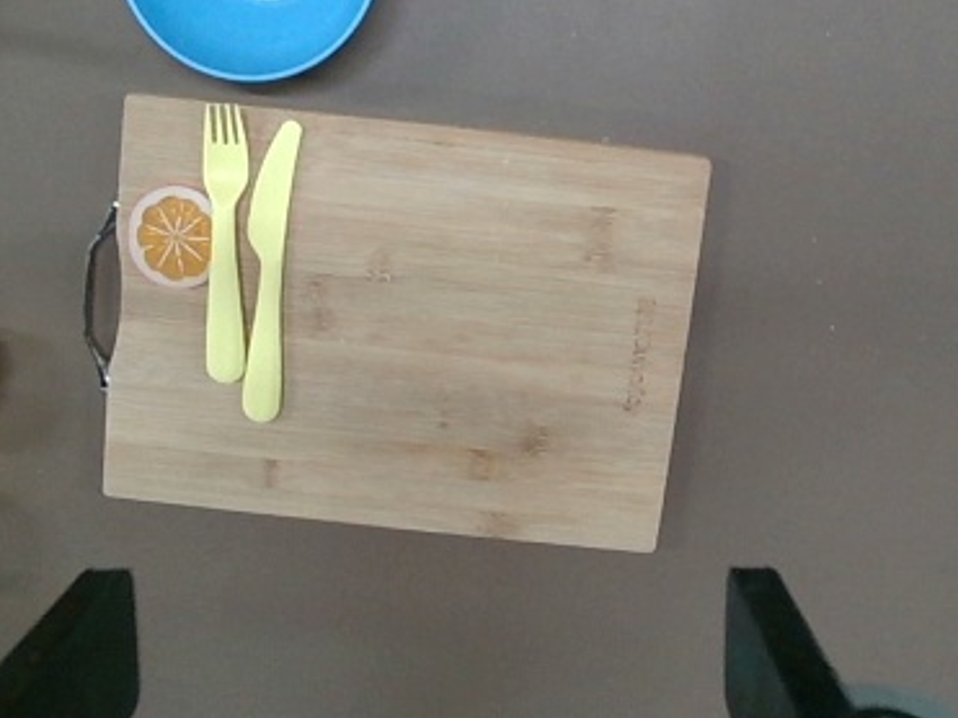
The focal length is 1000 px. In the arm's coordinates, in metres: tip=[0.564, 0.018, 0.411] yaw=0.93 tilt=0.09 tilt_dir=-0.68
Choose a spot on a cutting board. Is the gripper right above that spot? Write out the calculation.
Cutting board: at (491, 285)
Spot straight below the gripper: (480, 199)
Gap right in the image ~ 0.006 m
Gap up in the image ~ -0.049 m
Image right, in the arm's axes = (cos(yaw), sin(yaw)) = (cos(0.93), sin(0.93)) = (0.598, 0.802)
Image up, in the arm's axes = (-sin(yaw), cos(yaw)) = (-0.802, 0.598)
Move = gap right * image right + gap up * image up = 0.006 * (0.598, 0.802) + (-0.049) * (-0.802, 0.598) = (0.043, -0.024) m
Goal = tip + move = (0.564, 0.018) + (0.043, -0.024) = (0.607, -0.006) m
Length of the move = sqrt(0.043**2 + (-0.024)**2) = 0.049 m
Lined up (within 0.02 m)? 0.049 >= 0.02, so no
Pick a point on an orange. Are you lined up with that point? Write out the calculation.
Orange: at (169, 228)
Spot straight below the gripper: (480, 199)
Gap right in the image ~ -0.174 m
Gap up in the image ~ -0.013 m
Image right, in the arm's axes = (cos(yaw), sin(yaw)) = (cos(0.93), sin(0.93)) = (0.598, 0.802)
Image up, in the arm's axes = (-sin(yaw), cos(yaw)) = (-0.802, 0.598)
Move = gap right * image right + gap up * image up = -0.174 * (0.598, 0.802) + (-0.013) * (-0.802, 0.598) = (-0.094, -0.147) m
Goal = tip + move = (0.564, 0.018) + (-0.094, -0.147) = (0.470, -0.129) m
Length of the move = sqrt((-0.094)**2 + (-0.147)**2) = 0.174 m
Lined up (within 0.02 m)? 0.174 >= 0.02, so no
